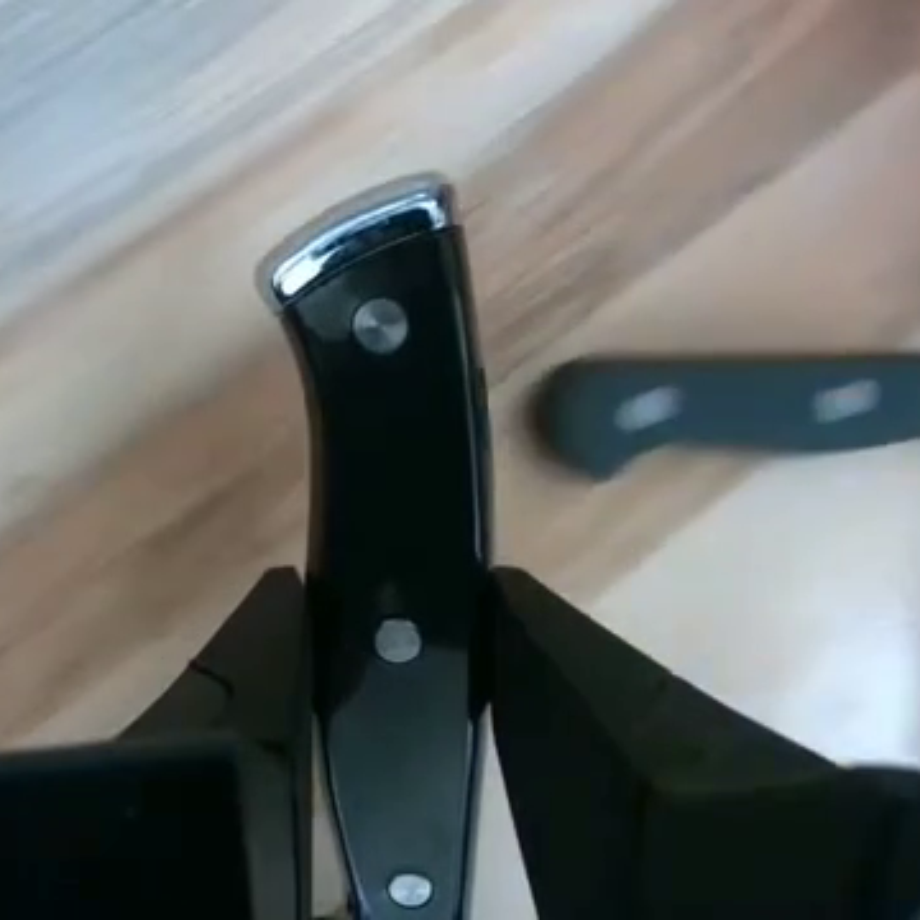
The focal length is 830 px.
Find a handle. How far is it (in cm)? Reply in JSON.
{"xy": [364, 282], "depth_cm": 9.0}
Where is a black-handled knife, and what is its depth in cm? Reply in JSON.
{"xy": [619, 407], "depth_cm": 14.6}
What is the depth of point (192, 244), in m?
0.134
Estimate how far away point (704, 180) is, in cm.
15.6
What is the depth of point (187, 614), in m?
0.142
